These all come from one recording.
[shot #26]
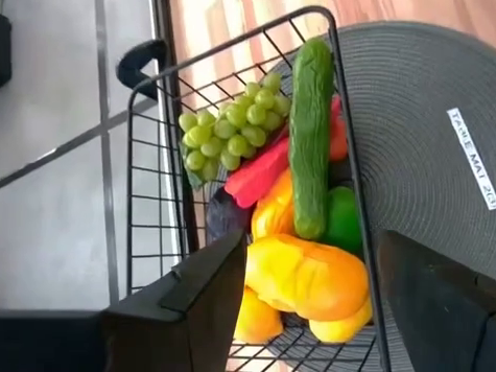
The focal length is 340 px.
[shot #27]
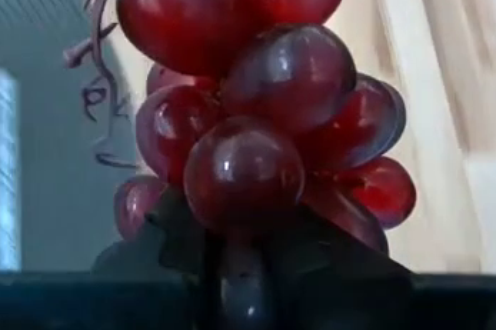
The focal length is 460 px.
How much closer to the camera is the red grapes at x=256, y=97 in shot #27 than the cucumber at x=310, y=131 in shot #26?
18.5 centimeters
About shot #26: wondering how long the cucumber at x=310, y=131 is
16.4 centimeters
